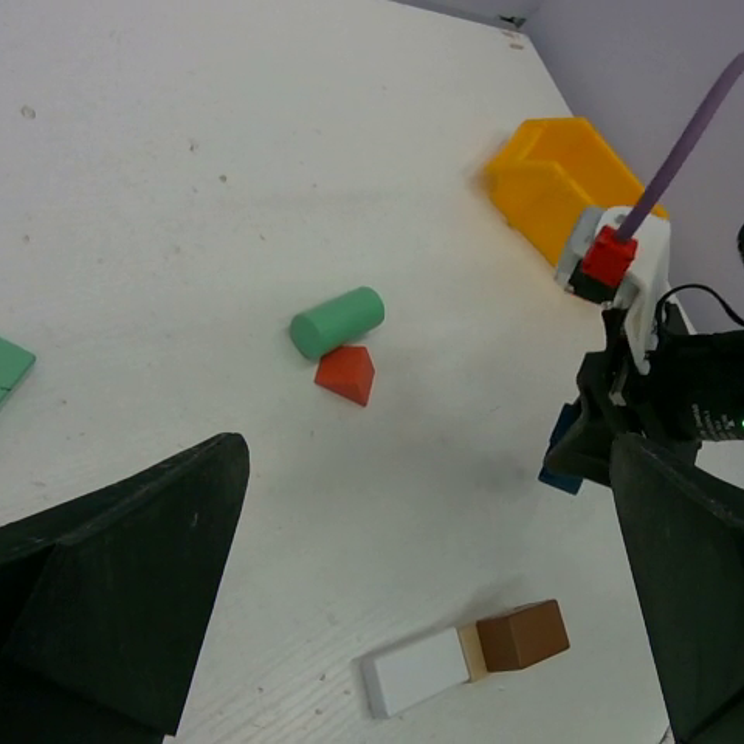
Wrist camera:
<question>If only the left half of the picture were kept, would the yellow bin at (555, 169) be cropped out?
a. yes b. no</question>
<answer>a</answer>
<question>Should the camera pan left to bring the yellow bin at (555, 169) to the centre of the shot?
a. no b. yes</question>
<answer>a</answer>
